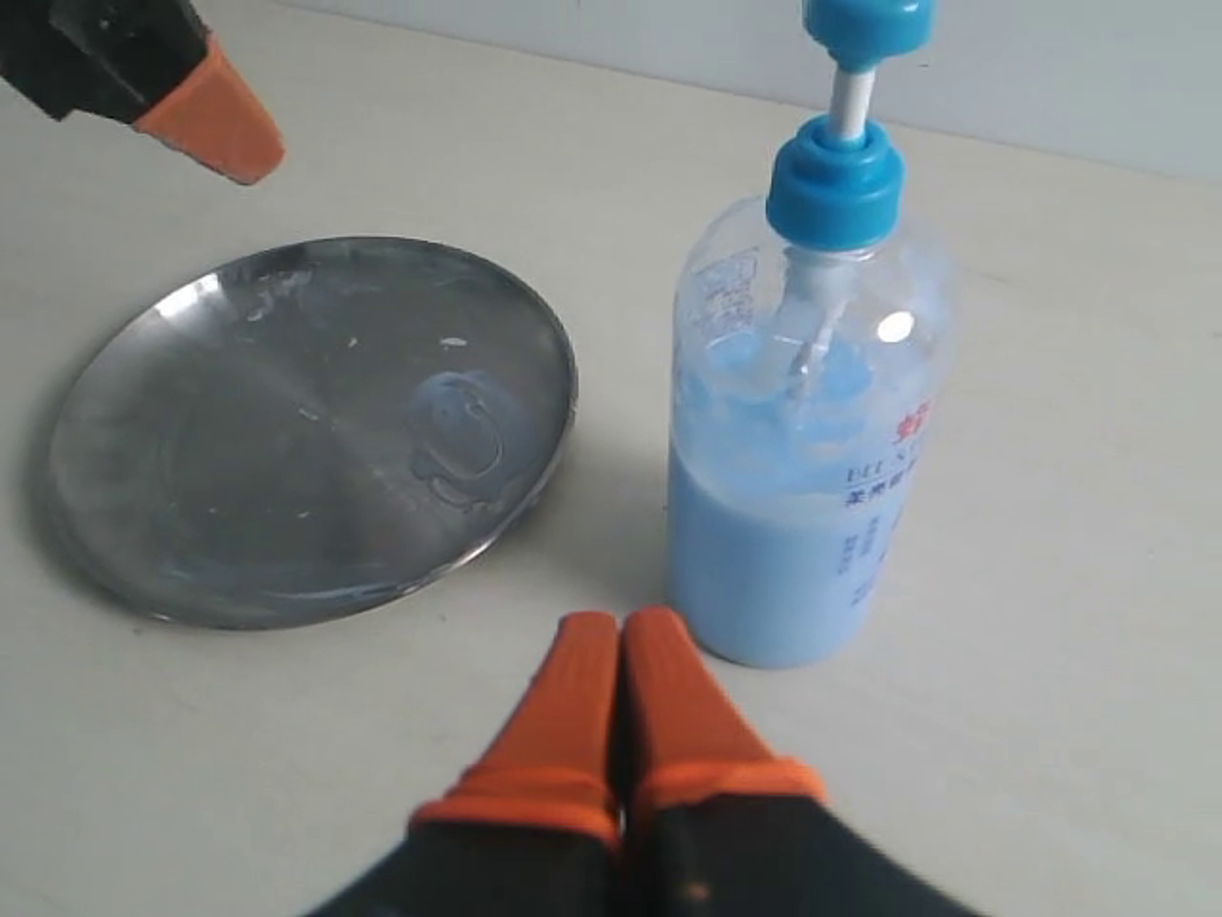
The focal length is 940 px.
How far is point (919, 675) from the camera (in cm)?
38.4
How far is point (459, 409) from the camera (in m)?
0.481
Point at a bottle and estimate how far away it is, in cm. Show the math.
Pixel: (802, 459)
Edge pixels: (672, 330), (943, 336)
Span in the image = sqrt((943 - 672)^2 + (336 - 330)^2) = 271 px
True span: about 8.1 cm
Distance = focal length * true span / span in the image = 940 * 8.1 / 271 = 28.1 cm
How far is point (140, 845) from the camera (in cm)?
35.0
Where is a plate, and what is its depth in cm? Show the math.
Pixel: (287, 430)
Edge pixels: (45, 520), (570, 344)
Span in the image = sqrt((570 - 45)^2 + (520 - 344)^2) = 554 px
True span: about 25.9 cm
Distance = focal length * true span / span in the image = 940 * 25.9 / 554 = 43.9 cm
